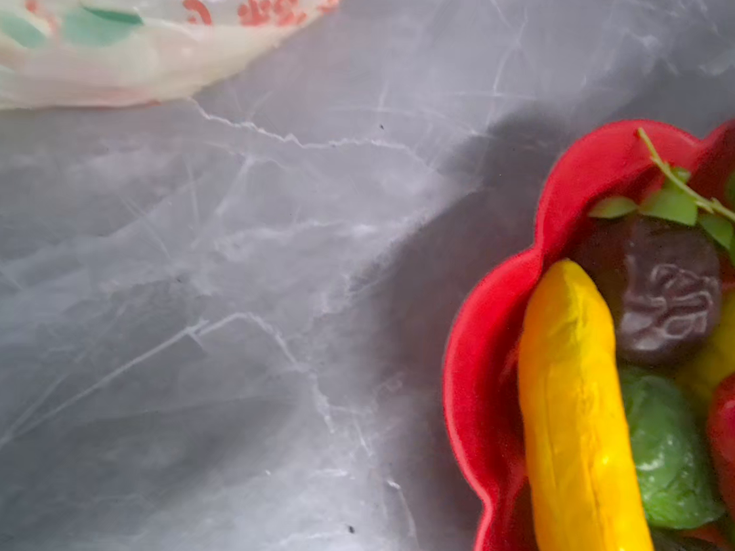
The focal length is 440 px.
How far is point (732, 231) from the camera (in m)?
0.171
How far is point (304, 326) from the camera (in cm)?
19.4
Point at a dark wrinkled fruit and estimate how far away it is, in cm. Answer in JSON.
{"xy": [653, 262], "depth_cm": 15.8}
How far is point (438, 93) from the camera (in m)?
0.217
